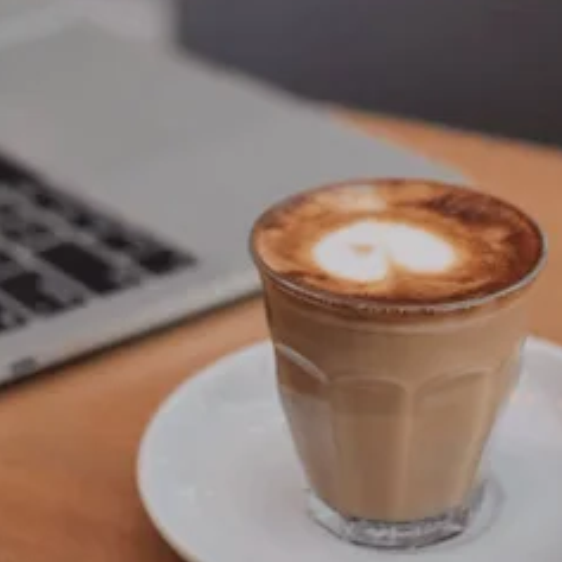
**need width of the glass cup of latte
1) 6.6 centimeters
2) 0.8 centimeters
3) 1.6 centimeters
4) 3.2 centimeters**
1) 6.6 centimeters

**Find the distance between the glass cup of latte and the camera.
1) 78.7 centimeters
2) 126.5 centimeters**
1) 78.7 centimeters

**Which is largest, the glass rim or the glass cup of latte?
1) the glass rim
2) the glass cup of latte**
2) the glass cup of latte

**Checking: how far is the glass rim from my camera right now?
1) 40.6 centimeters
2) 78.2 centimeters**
2) 78.2 centimeters

